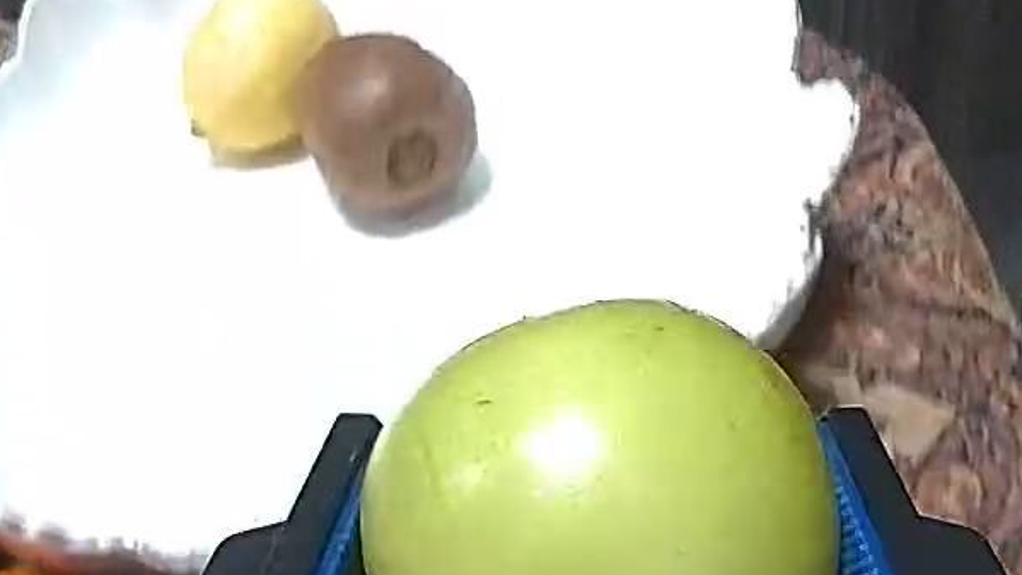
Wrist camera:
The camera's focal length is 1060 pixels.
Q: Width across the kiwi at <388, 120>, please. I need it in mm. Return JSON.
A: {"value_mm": 50}
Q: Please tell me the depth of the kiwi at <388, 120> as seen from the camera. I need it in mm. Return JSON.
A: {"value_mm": 304}
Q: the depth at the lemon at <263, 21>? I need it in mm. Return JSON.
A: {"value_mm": 334}
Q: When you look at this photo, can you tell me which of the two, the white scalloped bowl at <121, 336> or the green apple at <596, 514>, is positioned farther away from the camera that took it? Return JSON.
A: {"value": "white scalloped bowl"}
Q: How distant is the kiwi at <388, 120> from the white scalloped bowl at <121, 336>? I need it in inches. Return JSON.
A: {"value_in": 4.1}
